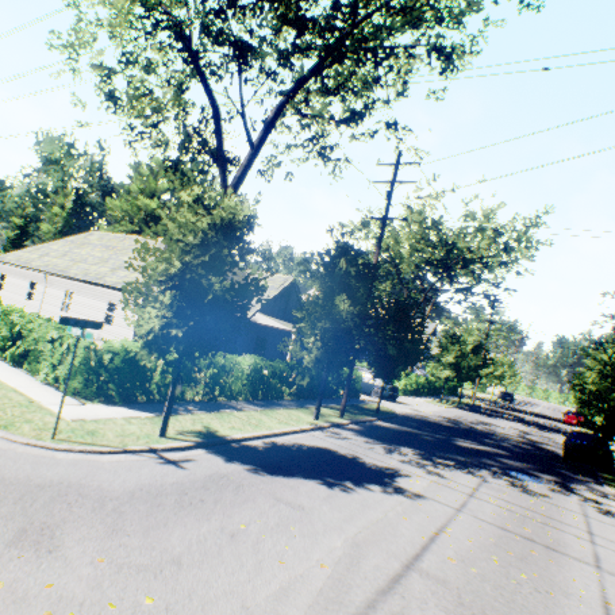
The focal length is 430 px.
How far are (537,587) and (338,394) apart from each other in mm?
19059

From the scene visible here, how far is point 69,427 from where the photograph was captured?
9.11m

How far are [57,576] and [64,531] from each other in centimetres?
94

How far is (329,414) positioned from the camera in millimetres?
19204

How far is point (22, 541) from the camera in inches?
199

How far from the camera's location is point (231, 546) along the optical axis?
6.31 m

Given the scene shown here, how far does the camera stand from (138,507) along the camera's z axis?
6.67m

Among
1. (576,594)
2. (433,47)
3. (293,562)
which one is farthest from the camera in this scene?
(433,47)

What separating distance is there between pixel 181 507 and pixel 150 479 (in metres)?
1.13

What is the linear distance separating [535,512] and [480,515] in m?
2.54

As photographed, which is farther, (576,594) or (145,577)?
(576,594)

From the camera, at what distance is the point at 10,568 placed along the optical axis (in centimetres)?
453

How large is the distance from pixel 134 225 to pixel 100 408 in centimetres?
5851

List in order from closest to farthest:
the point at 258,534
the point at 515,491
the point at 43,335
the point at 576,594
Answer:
the point at 258,534 < the point at 576,594 < the point at 43,335 < the point at 515,491

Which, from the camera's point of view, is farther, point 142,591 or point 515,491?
point 515,491

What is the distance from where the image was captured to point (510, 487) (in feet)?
48.0

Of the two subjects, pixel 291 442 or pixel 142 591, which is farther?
pixel 291 442

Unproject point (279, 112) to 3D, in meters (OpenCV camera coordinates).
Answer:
(-1.31, -8.38, 18.53)

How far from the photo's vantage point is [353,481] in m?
11.0

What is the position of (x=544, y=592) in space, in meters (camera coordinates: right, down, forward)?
(3.88, 4.75, 7.70)

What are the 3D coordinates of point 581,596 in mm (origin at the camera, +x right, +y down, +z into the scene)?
(4612, 4929, 7949)

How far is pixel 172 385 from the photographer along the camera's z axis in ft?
33.5

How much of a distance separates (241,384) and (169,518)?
1000cm
